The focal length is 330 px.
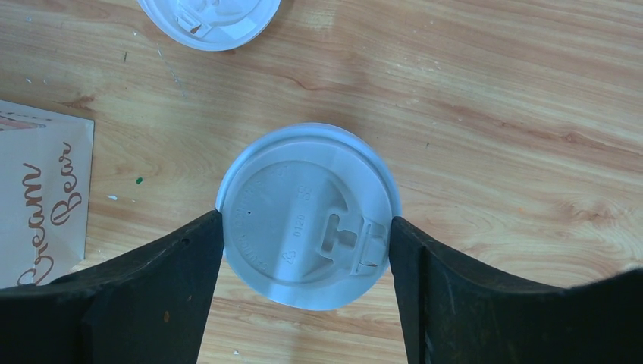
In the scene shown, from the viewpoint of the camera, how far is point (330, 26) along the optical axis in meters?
0.224

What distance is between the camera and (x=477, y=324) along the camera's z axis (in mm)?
63

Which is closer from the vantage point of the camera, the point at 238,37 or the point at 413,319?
the point at 413,319

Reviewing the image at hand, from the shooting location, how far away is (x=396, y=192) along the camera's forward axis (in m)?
0.148

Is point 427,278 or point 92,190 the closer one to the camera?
point 427,278

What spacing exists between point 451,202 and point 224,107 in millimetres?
187

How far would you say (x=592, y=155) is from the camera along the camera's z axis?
0.251 metres

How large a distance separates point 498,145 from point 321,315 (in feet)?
0.648

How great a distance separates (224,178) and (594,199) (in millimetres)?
288

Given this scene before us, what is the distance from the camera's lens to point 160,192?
0.247m

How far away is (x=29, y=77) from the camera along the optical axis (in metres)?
0.225

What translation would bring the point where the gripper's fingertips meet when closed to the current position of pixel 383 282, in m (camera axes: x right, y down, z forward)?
(0.060, 0.067, 0.121)

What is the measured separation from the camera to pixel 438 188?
9.96 inches

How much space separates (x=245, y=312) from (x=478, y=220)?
20.5 centimetres

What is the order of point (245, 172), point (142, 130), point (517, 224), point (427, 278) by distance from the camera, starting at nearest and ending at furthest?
point (427, 278), point (245, 172), point (142, 130), point (517, 224)

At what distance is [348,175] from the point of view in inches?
5.65

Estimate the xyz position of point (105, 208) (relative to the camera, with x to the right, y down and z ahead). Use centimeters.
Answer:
(-16.3, 2.2, 24.8)

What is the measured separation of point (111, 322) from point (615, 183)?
33.9 cm

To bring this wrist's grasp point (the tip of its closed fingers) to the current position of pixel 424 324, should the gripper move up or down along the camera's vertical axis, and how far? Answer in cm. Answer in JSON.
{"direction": "down", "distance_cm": 2.4}

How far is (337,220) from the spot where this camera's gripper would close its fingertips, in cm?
1.5

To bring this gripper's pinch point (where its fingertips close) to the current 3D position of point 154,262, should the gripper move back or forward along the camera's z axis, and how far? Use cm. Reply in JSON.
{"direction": "back", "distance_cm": 6.1}

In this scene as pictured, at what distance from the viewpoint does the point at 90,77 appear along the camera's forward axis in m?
0.226

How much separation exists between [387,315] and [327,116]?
0.175m

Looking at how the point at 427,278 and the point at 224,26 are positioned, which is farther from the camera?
the point at 224,26

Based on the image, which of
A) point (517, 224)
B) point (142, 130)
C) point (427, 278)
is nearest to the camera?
point (427, 278)

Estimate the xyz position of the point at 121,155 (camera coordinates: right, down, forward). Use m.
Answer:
(-0.146, -0.018, 0.239)

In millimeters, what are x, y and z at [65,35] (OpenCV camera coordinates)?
(-172, -99, 219)
